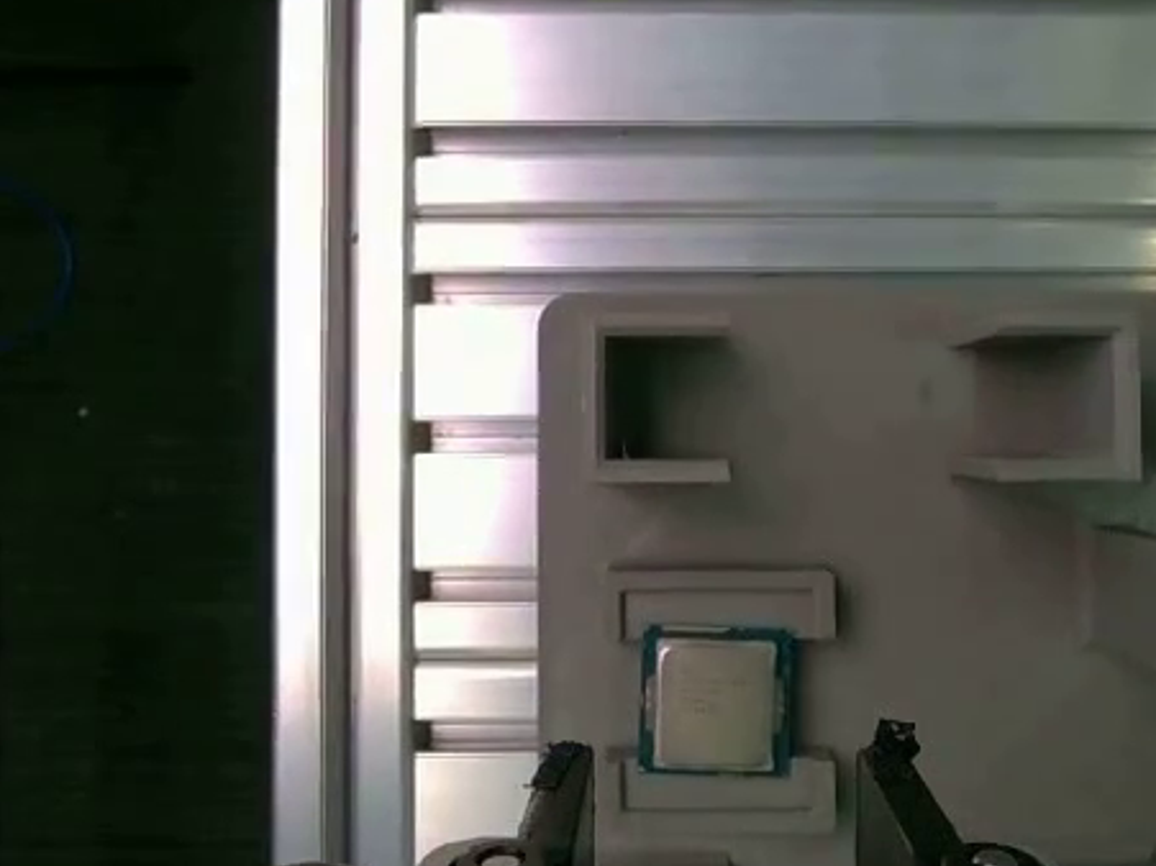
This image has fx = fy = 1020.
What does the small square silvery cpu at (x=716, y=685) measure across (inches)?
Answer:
1.5
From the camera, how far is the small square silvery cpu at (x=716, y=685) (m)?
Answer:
0.251
